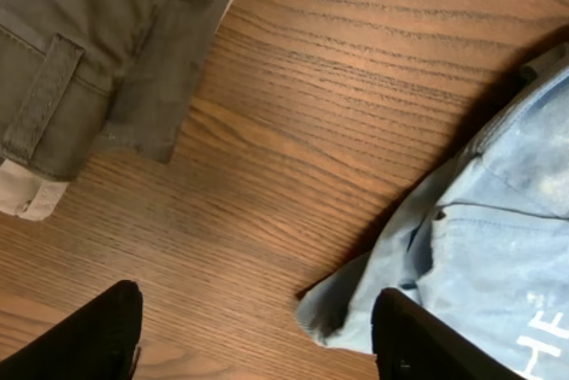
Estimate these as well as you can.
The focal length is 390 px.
How far must the arm move sideways so the gripper is aligned with the grey garment near (x=16, y=25), in cm? 8.3 cm left
Quick check: fingertips to the grey garment near (x=16, y=25), along the approach axis, how far, in cm? 6.9 cm
Which way, up or down in its own camera frame, should the end effector shift to point directly at the grey garment near (x=16, y=25)? up
